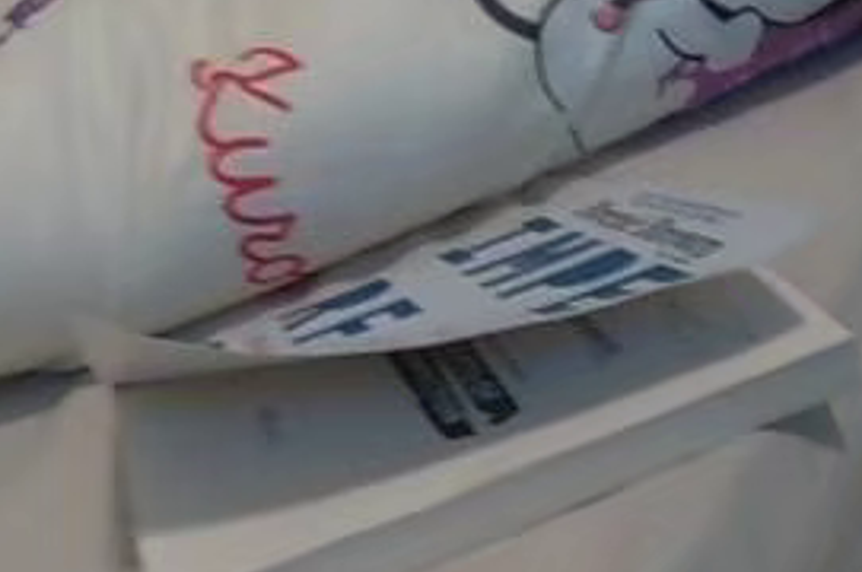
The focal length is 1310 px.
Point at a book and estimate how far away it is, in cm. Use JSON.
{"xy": [287, 487], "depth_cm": 36.0}
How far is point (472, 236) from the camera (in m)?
0.458
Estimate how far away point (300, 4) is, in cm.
46.3
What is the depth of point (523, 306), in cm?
36.2
